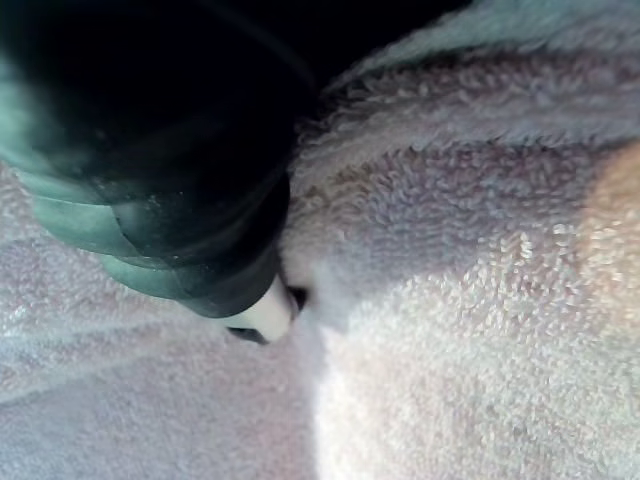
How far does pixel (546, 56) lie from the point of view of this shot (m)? 0.070
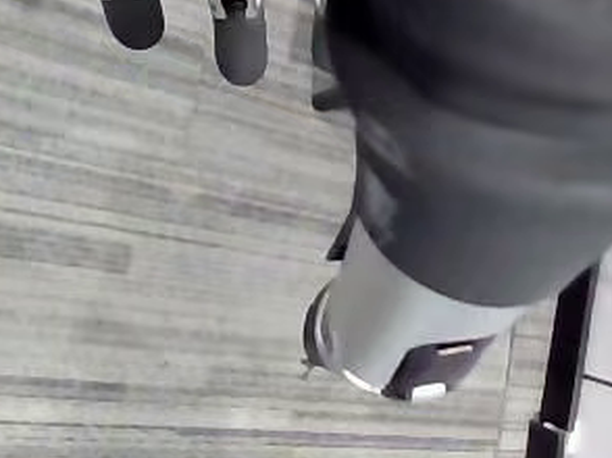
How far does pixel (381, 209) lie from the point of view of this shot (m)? 0.091
